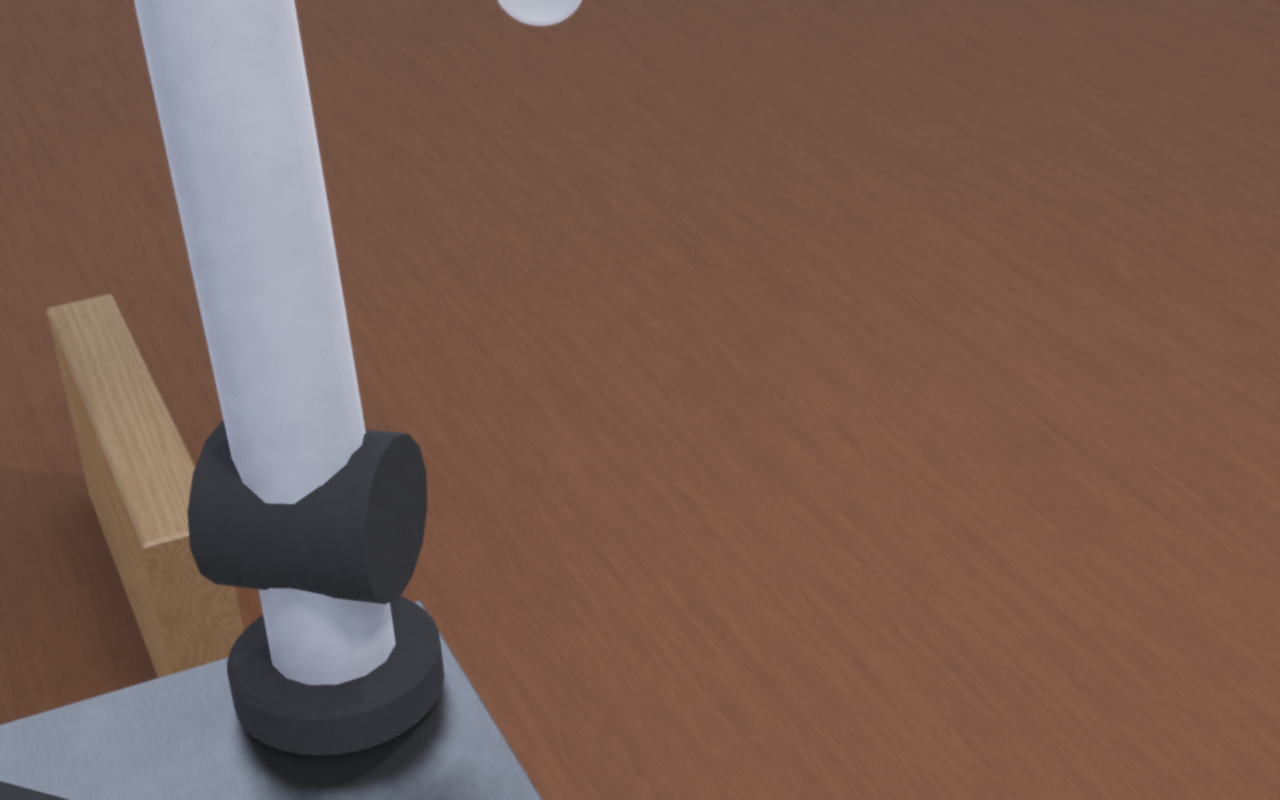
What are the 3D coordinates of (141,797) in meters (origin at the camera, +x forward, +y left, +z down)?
(1.106, 0.294, 0.235)

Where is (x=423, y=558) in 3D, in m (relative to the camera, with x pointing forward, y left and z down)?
(2.378, 0.275, 0.201)

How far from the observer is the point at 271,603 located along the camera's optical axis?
1115 millimetres

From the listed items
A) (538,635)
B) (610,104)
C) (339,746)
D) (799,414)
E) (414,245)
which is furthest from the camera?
(610,104)

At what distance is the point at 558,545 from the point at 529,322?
0.62 m

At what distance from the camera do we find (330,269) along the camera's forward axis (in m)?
1.02

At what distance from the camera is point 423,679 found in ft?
3.75

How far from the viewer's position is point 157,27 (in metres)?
0.92

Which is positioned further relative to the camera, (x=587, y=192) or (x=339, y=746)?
(x=587, y=192)

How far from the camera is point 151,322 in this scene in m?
2.99

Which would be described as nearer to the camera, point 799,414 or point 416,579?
point 416,579

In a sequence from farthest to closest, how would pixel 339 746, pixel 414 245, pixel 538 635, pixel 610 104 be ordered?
1. pixel 610 104
2. pixel 414 245
3. pixel 538 635
4. pixel 339 746

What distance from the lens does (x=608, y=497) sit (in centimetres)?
248.1

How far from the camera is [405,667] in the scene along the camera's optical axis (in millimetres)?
1145

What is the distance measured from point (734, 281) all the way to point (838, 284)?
0.17 metres

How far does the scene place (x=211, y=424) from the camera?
2.70 metres

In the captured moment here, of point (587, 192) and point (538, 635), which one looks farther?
point (587, 192)

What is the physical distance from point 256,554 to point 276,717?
0.11 metres

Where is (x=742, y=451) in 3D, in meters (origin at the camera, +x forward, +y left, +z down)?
(2.565, -0.140, 0.070)

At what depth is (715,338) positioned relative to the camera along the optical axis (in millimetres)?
2850

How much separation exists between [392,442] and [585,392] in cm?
164.2

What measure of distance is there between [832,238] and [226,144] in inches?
88.90

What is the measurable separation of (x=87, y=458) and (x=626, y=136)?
4.865 feet
